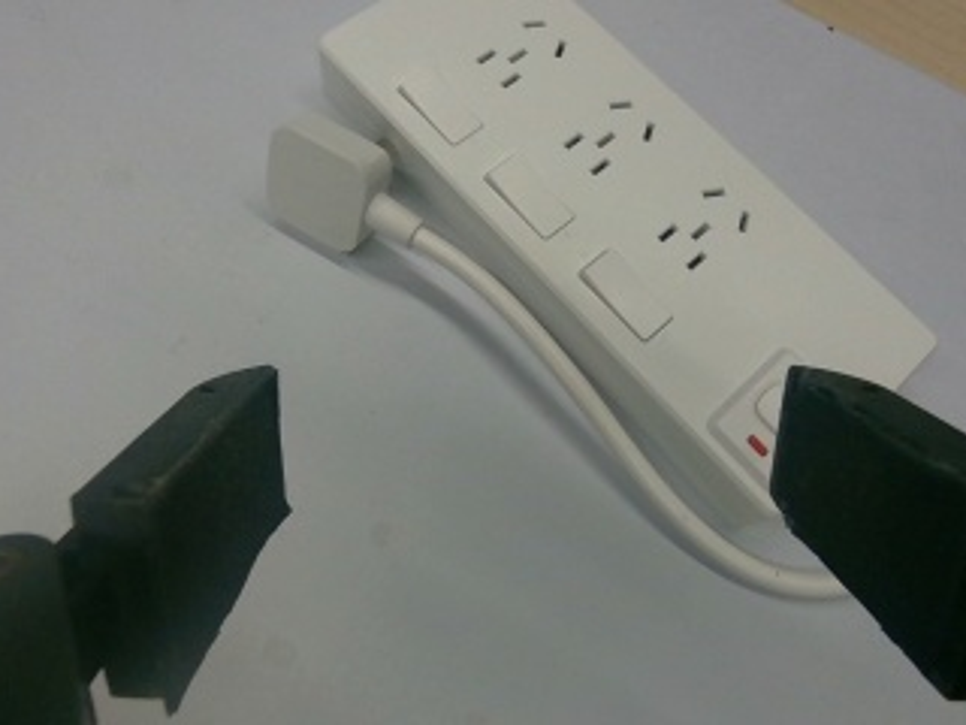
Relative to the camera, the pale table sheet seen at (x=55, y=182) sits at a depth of 22.4 centimeters.
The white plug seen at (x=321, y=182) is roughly 3.6 centimeters across.
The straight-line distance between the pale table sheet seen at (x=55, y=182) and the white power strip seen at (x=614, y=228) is 19.0 centimeters.
